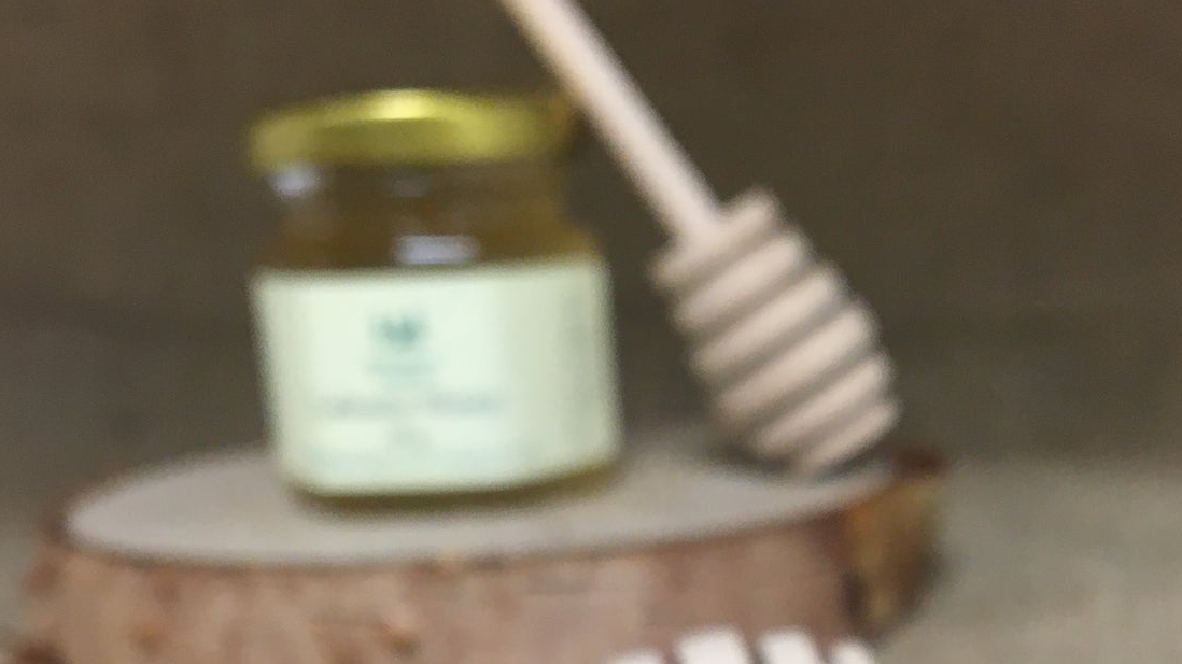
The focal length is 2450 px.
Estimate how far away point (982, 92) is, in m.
0.578
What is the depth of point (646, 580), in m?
0.389
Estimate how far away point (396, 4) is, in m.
0.581
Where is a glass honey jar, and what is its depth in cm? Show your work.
Location: (431, 299)
Endpoints: (381, 92), (477, 494)
Apparent span = √((477 − 381)² + (494 − 92)²) = 413 px
Real span ≈ 6.8 cm
Depth = focal length × real span ÷ apparent span = 2450 × 6.8 ÷ 413 = 40.3 cm
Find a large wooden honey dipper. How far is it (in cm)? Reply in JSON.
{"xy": [717, 249], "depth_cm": 42.4}
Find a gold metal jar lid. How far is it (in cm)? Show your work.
Location: (414, 129)
Endpoints: (249, 137), (572, 121)
Apparent span = √((572 − 249)² + (137 − 121)²) = 323 px
Real span ≈ 5.2 cm
Depth = focal length × real span ÷ apparent span = 2450 × 5.2 ÷ 323 = 39.4 cm
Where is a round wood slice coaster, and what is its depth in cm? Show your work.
Location: (452, 581)
Endpoints: (34, 624), (931, 537)
Apparent span = √((931 − 34)² + (624 − 537)²) = 901 px
Real span ≈ 14.7 cm
Depth = focal length × real span ÷ apparent span = 2450 × 14.7 ÷ 901 = 40.0 cm
